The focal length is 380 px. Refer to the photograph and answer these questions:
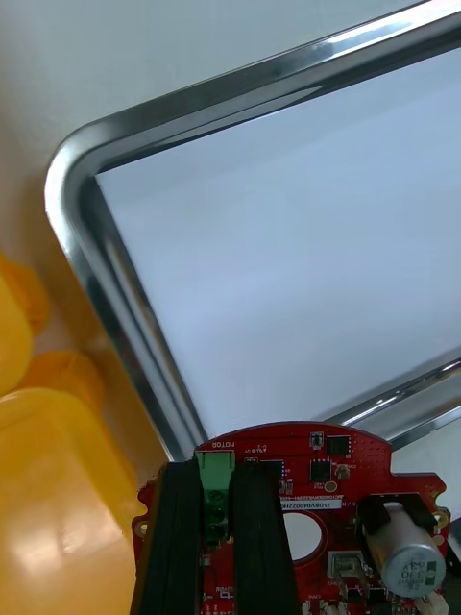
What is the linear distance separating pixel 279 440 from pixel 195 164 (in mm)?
164

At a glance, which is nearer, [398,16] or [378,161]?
[398,16]

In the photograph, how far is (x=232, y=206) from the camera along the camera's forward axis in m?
0.228

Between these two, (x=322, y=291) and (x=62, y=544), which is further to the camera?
(x=322, y=291)

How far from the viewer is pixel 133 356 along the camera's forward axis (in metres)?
0.215

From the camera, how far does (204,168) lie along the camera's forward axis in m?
0.220

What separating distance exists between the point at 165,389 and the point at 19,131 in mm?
168

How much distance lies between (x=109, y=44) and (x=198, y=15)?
0.168 ft

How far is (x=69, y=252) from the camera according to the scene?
0.193m

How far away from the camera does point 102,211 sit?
21.1cm

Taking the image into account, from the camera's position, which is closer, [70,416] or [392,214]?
[70,416]

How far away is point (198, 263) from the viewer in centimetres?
23.2

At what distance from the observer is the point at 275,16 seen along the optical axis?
0.210 metres

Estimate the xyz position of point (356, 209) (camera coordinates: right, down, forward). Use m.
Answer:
(0.088, -0.057, 0.244)

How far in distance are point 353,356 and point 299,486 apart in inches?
6.87

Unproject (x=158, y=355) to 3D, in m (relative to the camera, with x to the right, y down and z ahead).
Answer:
(-0.039, 0.036, 0.238)

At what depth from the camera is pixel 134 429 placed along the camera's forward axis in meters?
0.250
